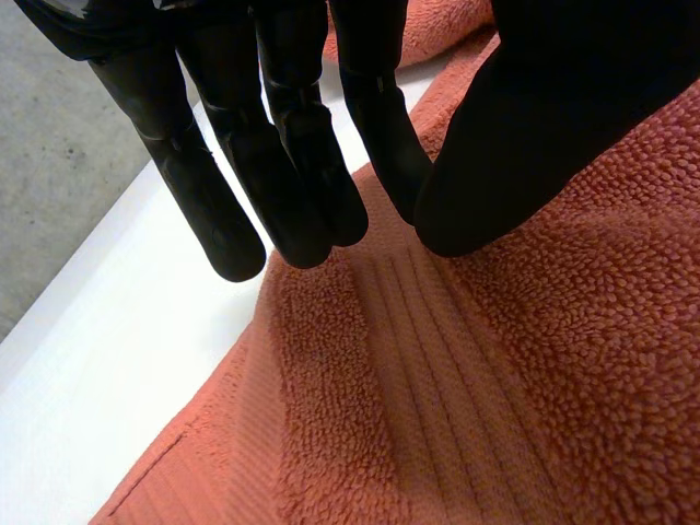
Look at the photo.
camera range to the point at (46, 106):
52.8 cm
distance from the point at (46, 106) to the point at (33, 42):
8.0 cm
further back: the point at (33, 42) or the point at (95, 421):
the point at (33, 42)
